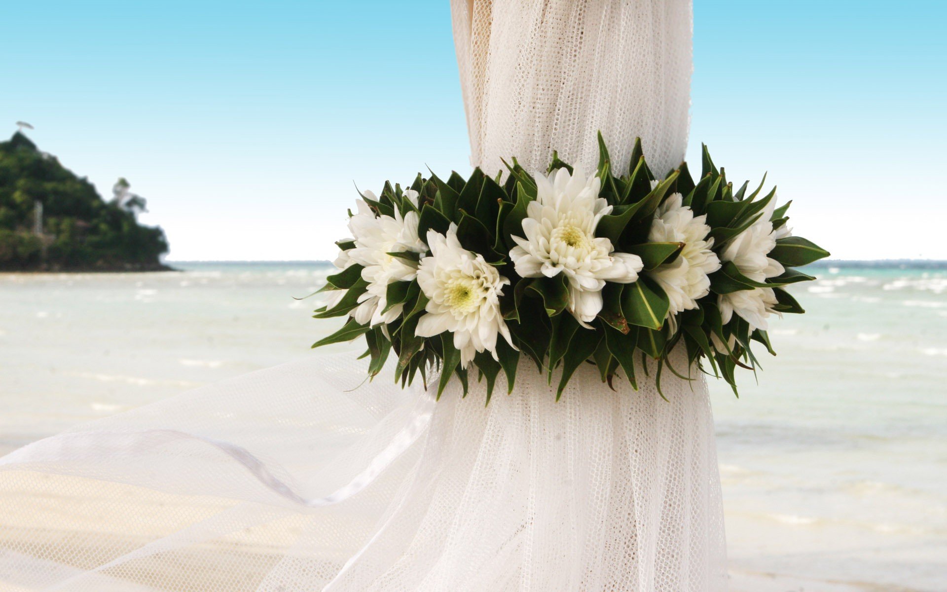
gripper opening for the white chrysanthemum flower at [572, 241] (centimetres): 10.5
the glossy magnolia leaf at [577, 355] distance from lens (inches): 28.3
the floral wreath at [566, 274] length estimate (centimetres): 37.2
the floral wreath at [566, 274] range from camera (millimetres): 699
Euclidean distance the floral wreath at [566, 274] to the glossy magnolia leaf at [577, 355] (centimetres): 6.3
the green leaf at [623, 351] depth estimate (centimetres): 71.2
